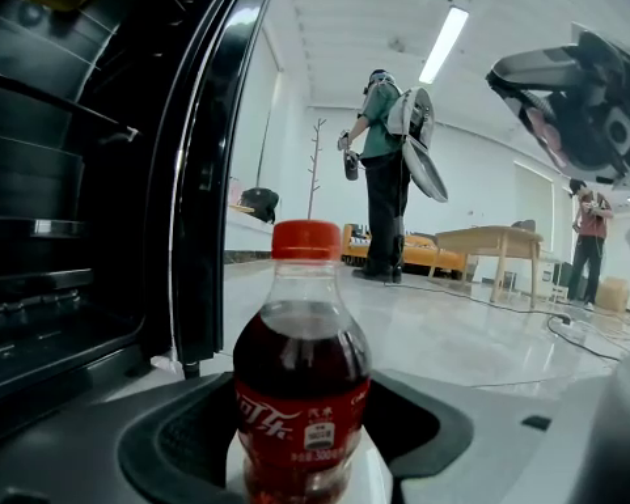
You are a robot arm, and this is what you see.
Question: Locate the red cap with one point.
Answer: (x=307, y=241)

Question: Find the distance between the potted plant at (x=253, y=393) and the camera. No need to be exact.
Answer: Not in frame.

